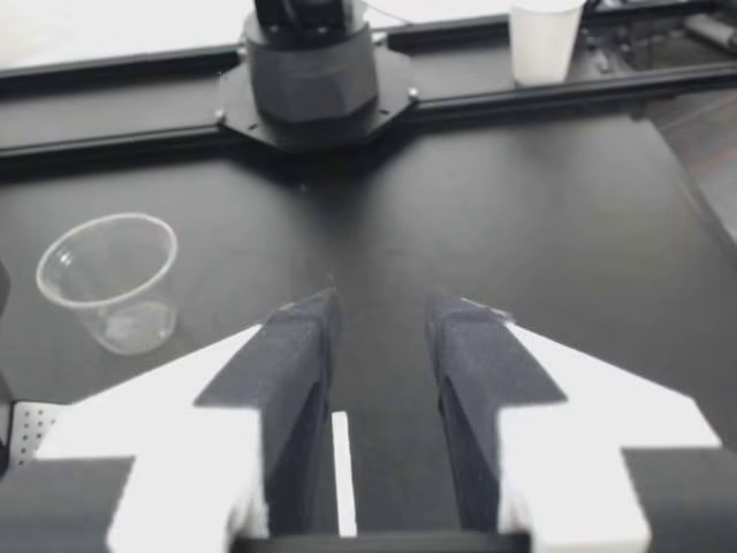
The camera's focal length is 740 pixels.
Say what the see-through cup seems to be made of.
It seems to be made of clear plastic.
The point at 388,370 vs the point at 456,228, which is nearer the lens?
the point at 388,370
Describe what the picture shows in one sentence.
A gripper's two grey and white fingers reach over a black tabletop with a clear cup on the left, a white cup at the back and a dark cylindrical mount fixed to a plate near a rail.
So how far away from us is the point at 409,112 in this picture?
roughly 696 millimetres
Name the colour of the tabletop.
Black
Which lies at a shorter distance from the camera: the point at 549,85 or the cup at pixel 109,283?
the cup at pixel 109,283
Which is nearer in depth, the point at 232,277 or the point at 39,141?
the point at 232,277
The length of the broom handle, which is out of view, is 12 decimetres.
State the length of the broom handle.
12 decimetres
